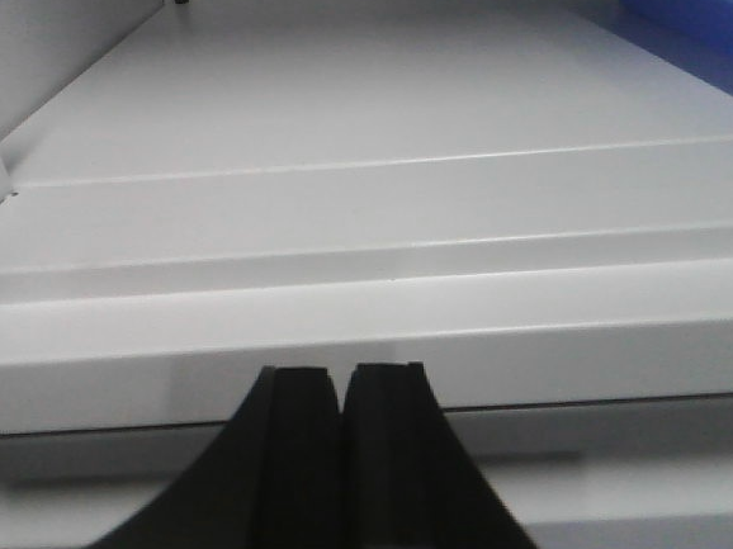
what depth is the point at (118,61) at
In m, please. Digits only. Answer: 0.358
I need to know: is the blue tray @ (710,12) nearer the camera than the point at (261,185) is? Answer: No
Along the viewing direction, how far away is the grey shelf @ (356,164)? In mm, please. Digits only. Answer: 219
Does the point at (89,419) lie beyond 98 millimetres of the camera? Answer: Yes
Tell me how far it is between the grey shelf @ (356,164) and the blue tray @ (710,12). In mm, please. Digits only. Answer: 178
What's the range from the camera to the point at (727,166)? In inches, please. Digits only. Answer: 8.0
